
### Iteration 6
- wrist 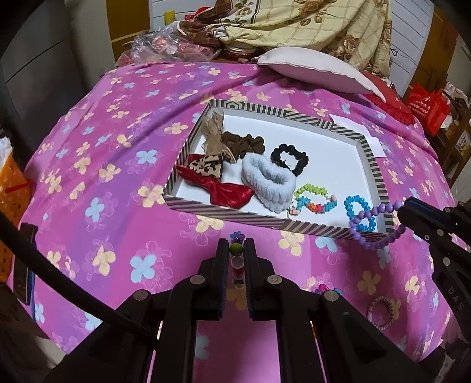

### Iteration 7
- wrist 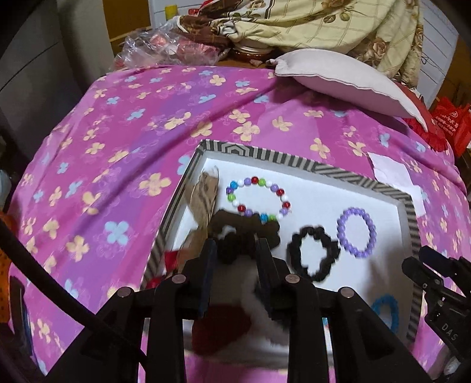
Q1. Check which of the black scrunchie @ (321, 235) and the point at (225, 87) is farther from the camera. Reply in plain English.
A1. Farther: the point at (225, 87)

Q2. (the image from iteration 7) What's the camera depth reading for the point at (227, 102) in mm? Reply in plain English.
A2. The point at (227, 102) sits about 310mm away.

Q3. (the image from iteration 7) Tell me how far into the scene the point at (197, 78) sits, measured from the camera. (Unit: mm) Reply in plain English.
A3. I'd estimate 408mm.

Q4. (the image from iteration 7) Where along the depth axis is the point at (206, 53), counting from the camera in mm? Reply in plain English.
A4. 515mm.

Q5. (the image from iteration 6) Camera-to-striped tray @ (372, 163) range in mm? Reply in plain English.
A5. About 277mm from the camera.

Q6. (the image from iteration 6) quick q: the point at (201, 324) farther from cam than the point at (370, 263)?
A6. nope

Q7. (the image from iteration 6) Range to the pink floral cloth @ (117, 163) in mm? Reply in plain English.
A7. The camera is 272mm from the pink floral cloth @ (117, 163).

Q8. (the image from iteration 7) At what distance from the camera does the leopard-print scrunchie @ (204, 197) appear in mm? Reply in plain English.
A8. Around 180mm.

